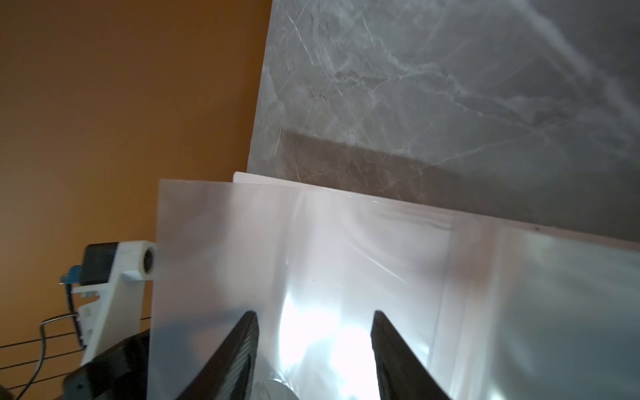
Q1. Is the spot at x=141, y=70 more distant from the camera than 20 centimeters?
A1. Yes.

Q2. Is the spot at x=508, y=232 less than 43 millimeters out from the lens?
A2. No.

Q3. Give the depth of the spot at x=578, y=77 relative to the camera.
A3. 8.9 centimeters.

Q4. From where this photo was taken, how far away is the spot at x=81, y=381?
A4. 13.2 centimeters.

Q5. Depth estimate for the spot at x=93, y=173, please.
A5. 32.9 centimeters.

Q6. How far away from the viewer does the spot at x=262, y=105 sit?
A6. 36.3 centimeters.

